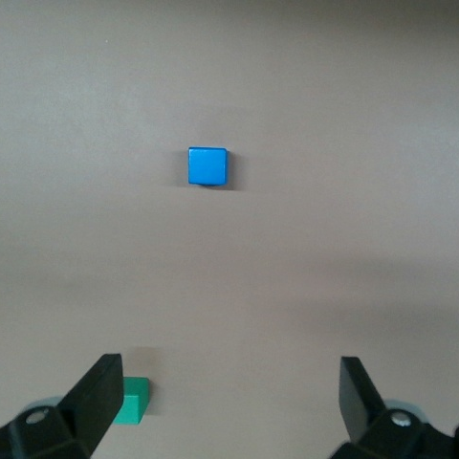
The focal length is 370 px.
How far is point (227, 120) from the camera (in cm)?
53.6
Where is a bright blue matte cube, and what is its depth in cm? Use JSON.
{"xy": [207, 160], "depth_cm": 50.2}
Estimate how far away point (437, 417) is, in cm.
61.7
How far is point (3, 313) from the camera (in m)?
0.580
